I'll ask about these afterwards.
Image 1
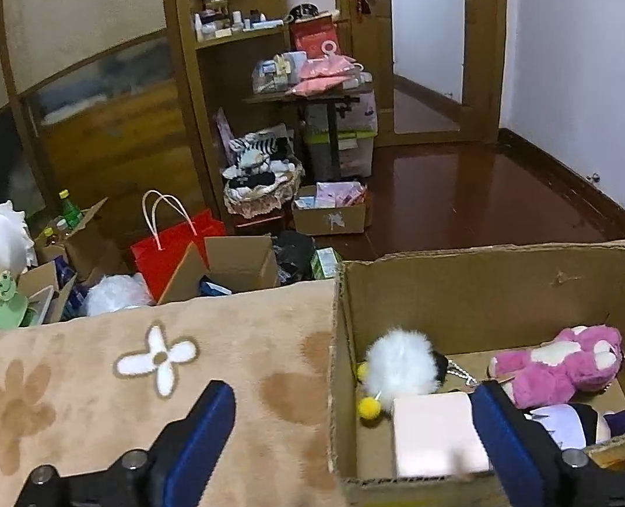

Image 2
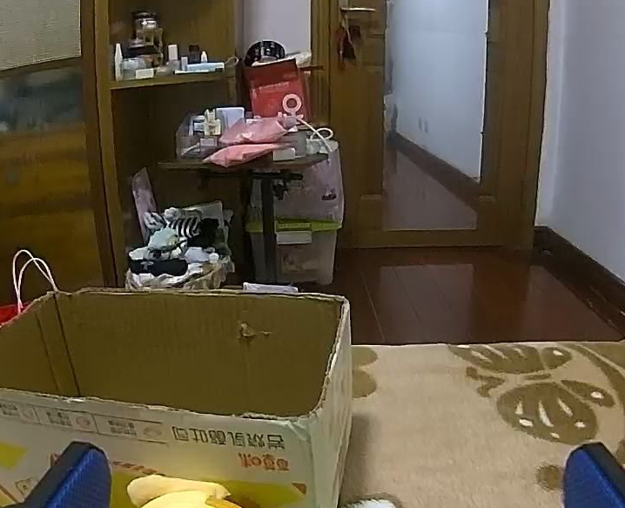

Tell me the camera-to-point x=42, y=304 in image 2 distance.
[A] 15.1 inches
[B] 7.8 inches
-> [A]
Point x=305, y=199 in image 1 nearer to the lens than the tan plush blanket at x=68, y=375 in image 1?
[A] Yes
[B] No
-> [B]
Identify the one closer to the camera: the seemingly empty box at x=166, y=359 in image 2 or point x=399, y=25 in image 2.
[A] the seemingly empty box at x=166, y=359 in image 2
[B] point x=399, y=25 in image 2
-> [A]
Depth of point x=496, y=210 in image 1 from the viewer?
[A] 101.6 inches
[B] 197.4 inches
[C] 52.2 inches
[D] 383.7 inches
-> [C]
